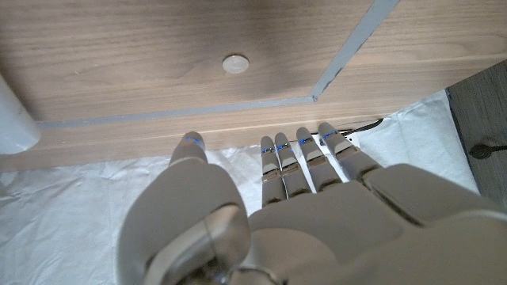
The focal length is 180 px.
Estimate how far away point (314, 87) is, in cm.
22.0
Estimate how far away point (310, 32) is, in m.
0.136
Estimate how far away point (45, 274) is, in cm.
42.8
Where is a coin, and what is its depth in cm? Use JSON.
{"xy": [234, 64], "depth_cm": 15.9}
